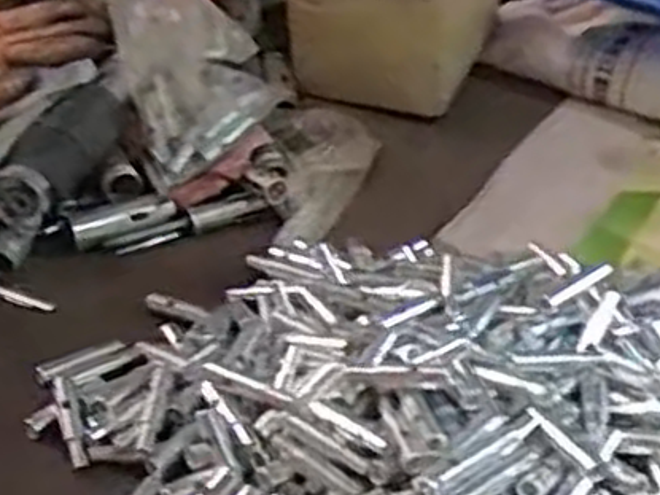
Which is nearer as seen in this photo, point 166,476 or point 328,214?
point 166,476

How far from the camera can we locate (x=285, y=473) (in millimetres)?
519

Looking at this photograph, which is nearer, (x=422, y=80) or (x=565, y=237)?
(x=565, y=237)

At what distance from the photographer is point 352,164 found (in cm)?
76.0

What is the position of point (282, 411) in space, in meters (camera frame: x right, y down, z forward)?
(-0.023, 0.080, 0.532)

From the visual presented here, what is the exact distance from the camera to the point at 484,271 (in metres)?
0.642

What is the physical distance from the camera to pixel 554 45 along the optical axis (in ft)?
2.808

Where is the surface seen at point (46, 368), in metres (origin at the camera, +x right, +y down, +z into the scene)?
(-0.156, 0.066, 0.597)

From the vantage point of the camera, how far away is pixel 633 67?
0.832 m

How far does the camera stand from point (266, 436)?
527mm

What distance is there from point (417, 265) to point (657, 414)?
7.24 inches

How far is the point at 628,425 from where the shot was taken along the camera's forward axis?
0.528 meters

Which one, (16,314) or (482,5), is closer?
(16,314)

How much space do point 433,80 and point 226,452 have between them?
37.6 cm

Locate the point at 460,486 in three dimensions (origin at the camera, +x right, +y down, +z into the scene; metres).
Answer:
(0.056, 0.103, 0.475)

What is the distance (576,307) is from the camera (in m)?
0.608

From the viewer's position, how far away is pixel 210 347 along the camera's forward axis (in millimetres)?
584

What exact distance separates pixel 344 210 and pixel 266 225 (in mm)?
69

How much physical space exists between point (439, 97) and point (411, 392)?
0.355 metres

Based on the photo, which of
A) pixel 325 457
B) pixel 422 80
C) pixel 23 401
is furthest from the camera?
pixel 422 80

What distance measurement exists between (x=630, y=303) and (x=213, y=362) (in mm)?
244

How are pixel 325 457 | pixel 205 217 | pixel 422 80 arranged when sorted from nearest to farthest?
pixel 325 457 < pixel 205 217 < pixel 422 80

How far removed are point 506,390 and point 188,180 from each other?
27.7 centimetres
